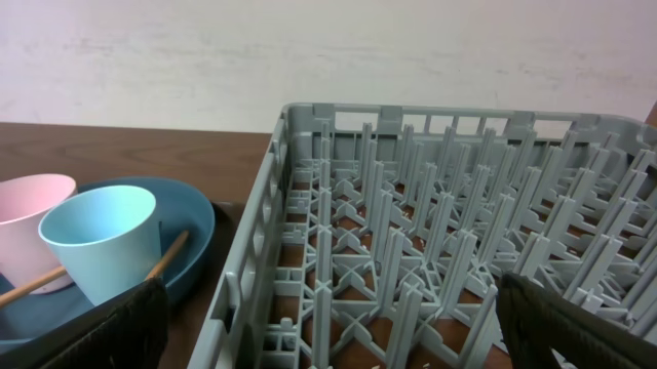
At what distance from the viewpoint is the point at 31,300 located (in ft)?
0.92

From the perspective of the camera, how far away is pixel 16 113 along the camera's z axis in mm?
616

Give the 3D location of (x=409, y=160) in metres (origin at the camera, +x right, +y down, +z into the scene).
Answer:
(0.117, -0.032, 0.468)

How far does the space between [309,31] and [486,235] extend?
407mm

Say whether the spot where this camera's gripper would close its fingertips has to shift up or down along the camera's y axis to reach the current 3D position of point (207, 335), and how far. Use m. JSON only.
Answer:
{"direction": "down", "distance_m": 0.038}

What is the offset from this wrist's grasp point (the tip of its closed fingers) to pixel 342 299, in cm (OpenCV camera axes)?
(1.5, 6.7, 19.4)

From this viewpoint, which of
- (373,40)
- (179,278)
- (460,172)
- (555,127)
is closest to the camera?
(179,278)

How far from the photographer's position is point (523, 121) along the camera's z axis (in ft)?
1.46

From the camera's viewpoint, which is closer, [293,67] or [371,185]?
[371,185]

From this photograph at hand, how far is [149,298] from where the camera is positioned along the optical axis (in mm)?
87

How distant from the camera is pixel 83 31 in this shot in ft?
1.78

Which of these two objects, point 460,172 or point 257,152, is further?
point 257,152

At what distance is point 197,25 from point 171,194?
316mm

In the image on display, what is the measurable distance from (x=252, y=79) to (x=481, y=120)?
1.221ft

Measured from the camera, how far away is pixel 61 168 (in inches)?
19.13

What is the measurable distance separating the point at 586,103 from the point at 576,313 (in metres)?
0.66

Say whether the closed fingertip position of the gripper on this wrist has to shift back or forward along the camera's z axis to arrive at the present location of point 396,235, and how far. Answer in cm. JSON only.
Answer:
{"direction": "forward", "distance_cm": 15.1}

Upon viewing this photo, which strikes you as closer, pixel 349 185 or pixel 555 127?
pixel 349 185

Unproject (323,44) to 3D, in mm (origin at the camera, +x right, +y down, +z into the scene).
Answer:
(-2, -226, 541)

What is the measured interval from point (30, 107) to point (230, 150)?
39.9 centimetres

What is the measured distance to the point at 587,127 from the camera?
0.46 meters

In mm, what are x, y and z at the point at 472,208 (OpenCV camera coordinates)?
(158, 27, 356)

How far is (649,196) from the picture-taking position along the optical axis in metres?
0.38

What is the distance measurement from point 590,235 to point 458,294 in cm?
20.3

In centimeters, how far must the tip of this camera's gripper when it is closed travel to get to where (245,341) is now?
13.6

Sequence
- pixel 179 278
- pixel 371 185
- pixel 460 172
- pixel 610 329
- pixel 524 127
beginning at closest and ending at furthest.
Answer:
pixel 610 329, pixel 179 278, pixel 371 185, pixel 460 172, pixel 524 127

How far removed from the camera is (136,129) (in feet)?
2.03
